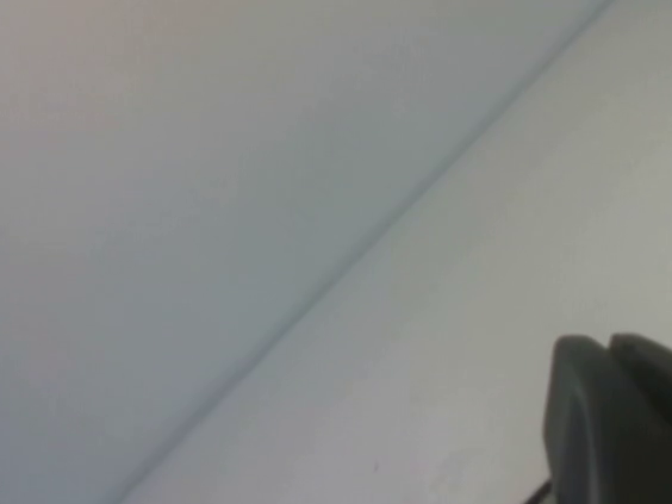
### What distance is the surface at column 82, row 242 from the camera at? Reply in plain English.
The surface at column 82, row 242 sits about 673mm away.

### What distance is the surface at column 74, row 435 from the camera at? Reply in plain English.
The surface at column 74, row 435 sits about 751mm away.

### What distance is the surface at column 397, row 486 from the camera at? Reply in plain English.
The surface at column 397, row 486 sits about 550mm away.

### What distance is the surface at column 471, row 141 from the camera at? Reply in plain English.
The surface at column 471, row 141 sits about 782mm away.

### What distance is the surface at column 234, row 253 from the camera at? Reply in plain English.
The surface at column 234, row 253 sits about 730mm away.

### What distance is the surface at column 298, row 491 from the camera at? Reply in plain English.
The surface at column 298, row 491 sits about 672mm away.

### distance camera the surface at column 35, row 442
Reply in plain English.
740mm from the camera.

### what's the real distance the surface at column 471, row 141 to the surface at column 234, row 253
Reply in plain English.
I get 281mm.

